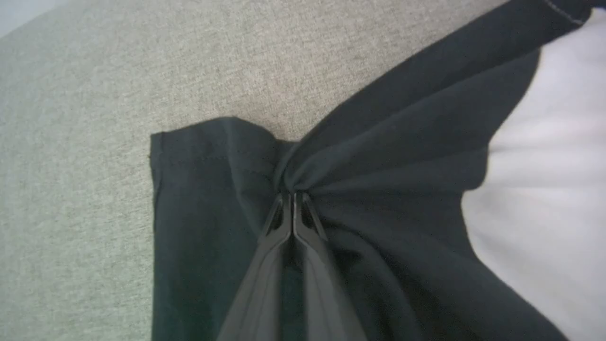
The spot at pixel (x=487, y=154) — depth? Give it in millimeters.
99 mm
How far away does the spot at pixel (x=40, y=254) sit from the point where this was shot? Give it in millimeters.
127 mm
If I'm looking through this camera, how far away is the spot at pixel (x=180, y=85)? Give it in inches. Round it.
5 in
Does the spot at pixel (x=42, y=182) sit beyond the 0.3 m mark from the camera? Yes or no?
no
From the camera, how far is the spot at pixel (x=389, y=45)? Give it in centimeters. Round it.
12 cm
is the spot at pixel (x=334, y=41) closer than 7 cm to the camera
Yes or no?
no
